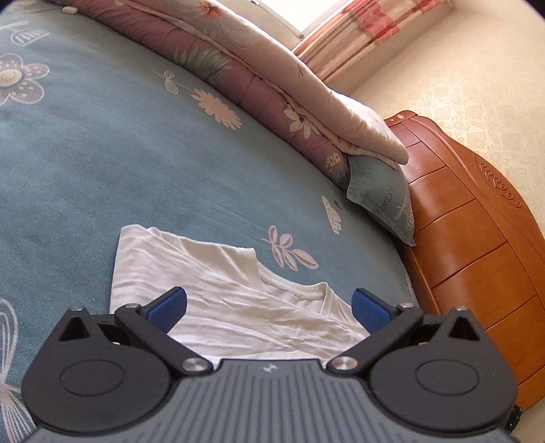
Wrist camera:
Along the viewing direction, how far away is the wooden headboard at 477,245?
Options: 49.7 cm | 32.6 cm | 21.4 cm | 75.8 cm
75.8 cm
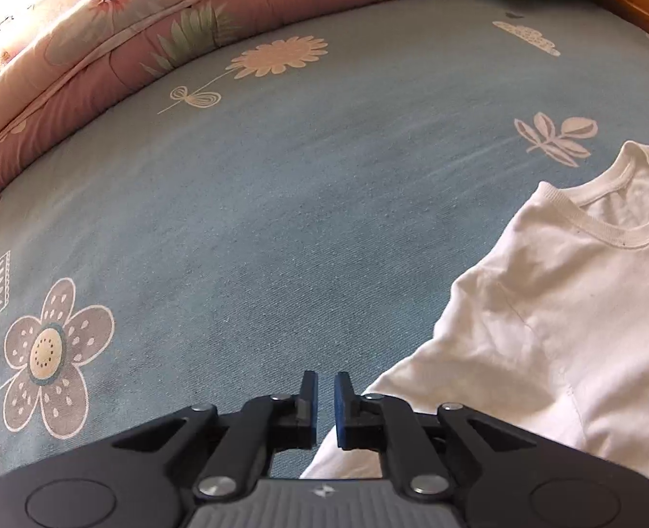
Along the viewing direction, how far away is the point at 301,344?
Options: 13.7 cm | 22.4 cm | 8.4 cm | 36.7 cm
22.4 cm
